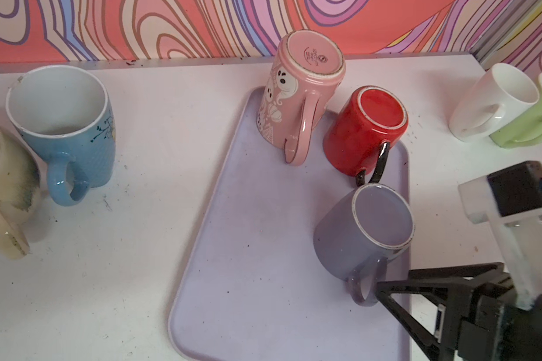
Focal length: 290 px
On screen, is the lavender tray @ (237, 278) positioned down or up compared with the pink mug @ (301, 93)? down
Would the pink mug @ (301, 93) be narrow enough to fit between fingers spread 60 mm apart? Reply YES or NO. NO
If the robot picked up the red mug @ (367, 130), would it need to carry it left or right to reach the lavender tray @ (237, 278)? left
